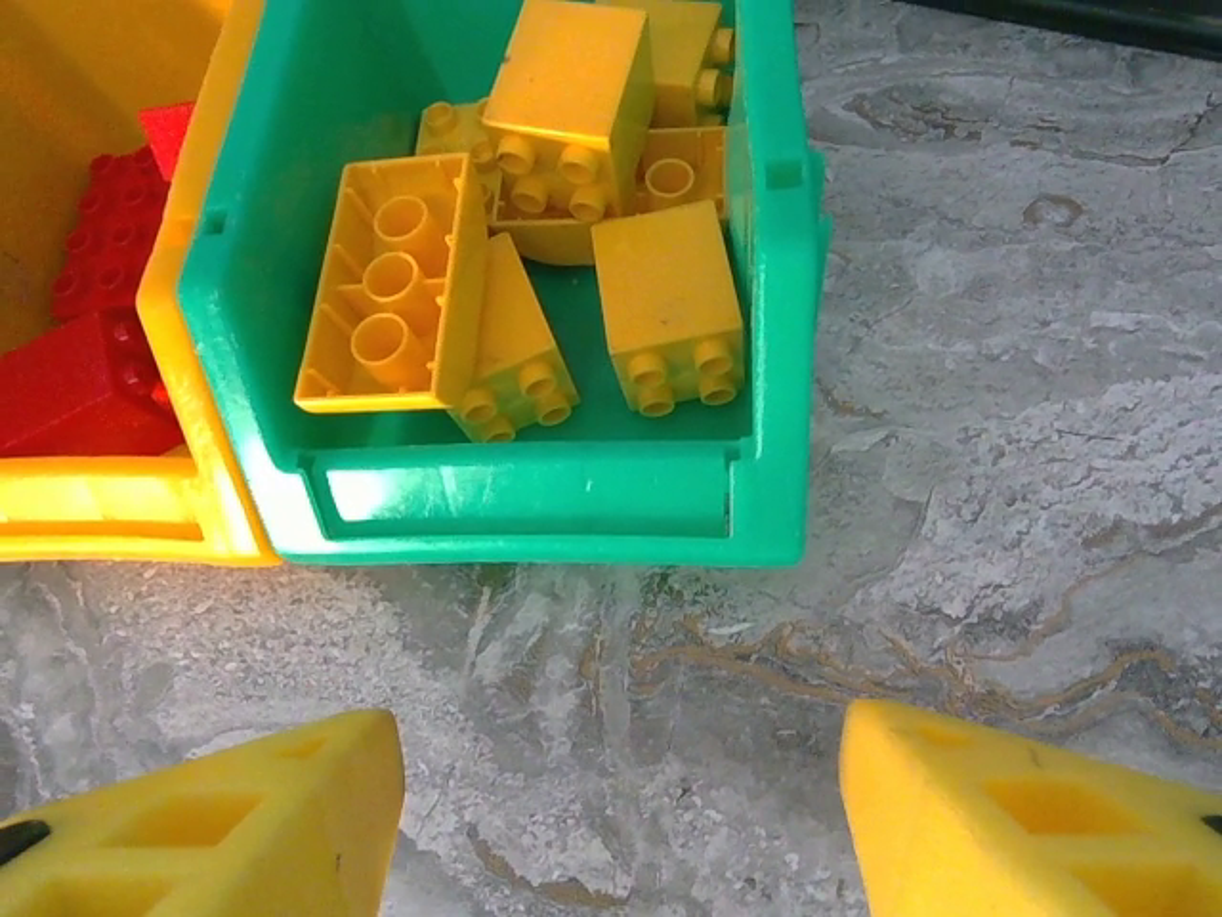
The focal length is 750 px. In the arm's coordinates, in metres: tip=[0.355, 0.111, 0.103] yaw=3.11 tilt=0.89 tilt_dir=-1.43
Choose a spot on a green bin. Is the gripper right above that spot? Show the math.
Green bin: pixel (554, 501)
Where the gripper would land: (700, 765)
Error right in the image ≈ -0.023 m
Error up in the image ≈ 0.051 m
Image right, in the arm's axes = (cos(yaw), sin(yaw)) = (cos(3.11), sin(3.11)) = (-1.000, 0.032)
Image up, in the arm's axes = (-sin(yaw), cos(yaw)) = (-0.032, -1.000)
Move = error right * image right + error up * image up = -0.023 * (-1.000, 0.032) + 0.051 * (-0.032, -1.000) = (0.021, -0.052) m
New position = tip + move = (0.355, 0.111) + (0.021, -0.052) = (0.376, 0.059) m
Distance to move = sqrt(0.021^2 + (-0.052)^2) = 0.056 m
Lined up (within 0.02 m)? 0.056 >= 0.02, so no
